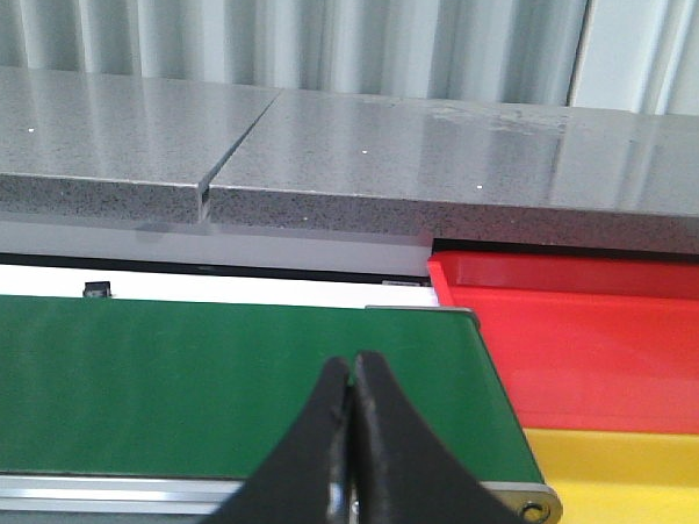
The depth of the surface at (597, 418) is 14.1 inches.
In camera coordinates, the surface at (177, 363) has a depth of 12.8 inches.
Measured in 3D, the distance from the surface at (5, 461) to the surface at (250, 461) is 4.2 inches.
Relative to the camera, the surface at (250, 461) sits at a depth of 10.4 inches.
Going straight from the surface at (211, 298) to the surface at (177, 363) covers 8.4 inches.
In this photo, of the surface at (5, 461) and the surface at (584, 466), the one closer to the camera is the surface at (5, 461).
